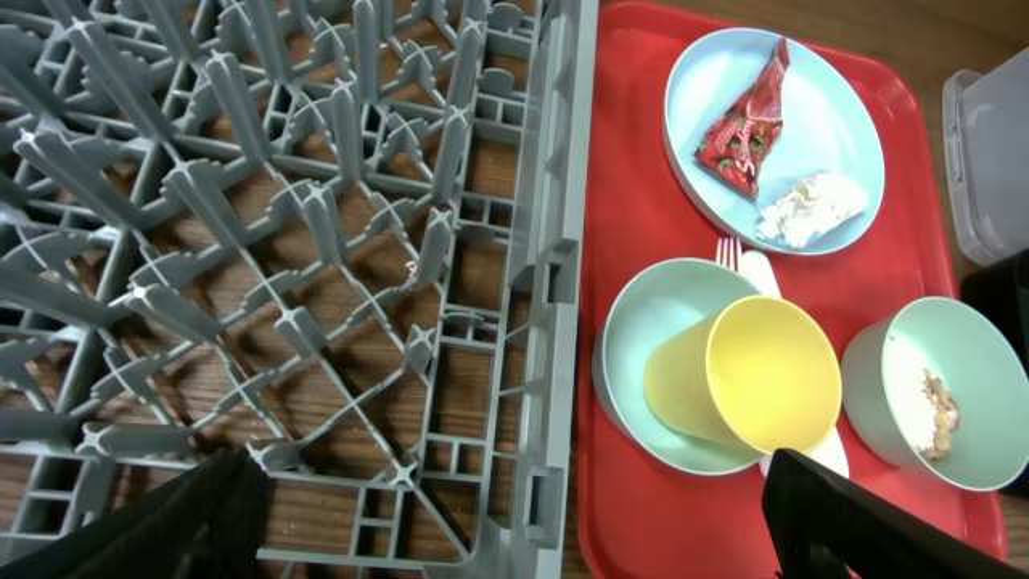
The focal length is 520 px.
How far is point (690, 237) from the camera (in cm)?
36.2
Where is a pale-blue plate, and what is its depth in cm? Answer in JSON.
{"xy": [830, 137], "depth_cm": 41.3}
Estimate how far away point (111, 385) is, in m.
0.240
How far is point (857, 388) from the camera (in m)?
0.345
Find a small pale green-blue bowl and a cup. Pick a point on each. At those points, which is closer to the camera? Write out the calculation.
Small pale green-blue bowl: pixel (967, 351), depth ≈ 35.9 cm
Cup: pixel (742, 380), depth ≈ 29.2 cm
Comparison: 29.2 < 35.9
Answer: cup
